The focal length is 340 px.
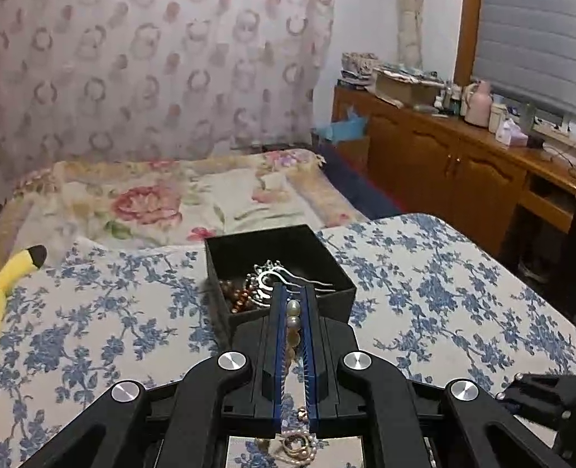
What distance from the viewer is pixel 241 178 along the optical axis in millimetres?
1340

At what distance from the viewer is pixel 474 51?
164.8cm

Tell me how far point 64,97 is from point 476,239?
2363mm

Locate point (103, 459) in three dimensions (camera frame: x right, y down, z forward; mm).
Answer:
(-35, 44, 48)

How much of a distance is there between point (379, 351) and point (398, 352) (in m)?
0.02

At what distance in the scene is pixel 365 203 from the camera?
4.061 feet

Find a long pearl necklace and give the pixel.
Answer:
[292,328]

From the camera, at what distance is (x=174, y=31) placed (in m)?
1.68

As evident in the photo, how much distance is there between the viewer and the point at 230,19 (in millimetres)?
1768

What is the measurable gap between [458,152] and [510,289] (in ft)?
4.08

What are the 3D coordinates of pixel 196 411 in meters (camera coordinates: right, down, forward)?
(-0.020, 0.038, 0.065)

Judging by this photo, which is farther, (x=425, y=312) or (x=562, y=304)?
(x=562, y=304)

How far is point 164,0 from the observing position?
1.55 m

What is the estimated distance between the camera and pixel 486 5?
57.06 inches

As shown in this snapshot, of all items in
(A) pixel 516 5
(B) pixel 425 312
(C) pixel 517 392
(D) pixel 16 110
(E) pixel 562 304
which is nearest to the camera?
(C) pixel 517 392

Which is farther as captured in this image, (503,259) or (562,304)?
(503,259)

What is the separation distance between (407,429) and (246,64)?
7.252 feet

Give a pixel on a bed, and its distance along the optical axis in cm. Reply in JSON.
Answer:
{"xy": [182, 196], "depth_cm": 118.3}

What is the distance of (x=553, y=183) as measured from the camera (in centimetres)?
103.5
